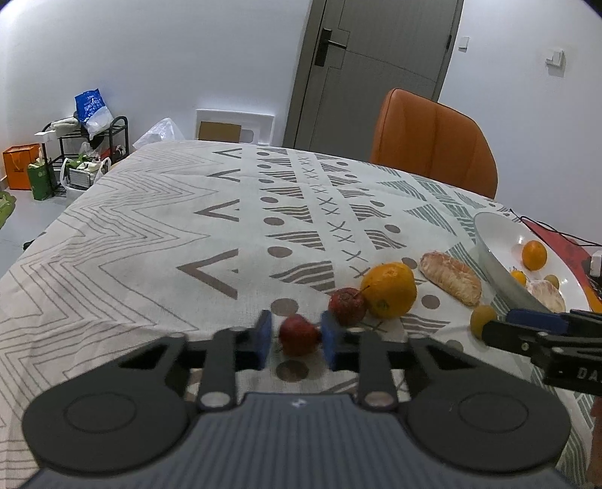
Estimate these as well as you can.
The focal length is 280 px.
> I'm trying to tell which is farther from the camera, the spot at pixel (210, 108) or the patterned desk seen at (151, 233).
the spot at pixel (210, 108)
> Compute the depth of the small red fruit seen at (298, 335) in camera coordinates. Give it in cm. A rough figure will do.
about 14 cm
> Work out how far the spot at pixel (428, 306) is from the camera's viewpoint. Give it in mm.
about 208 mm
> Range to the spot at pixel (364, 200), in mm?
about 316 mm
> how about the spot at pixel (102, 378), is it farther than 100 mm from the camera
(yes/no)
no
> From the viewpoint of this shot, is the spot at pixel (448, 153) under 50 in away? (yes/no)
yes
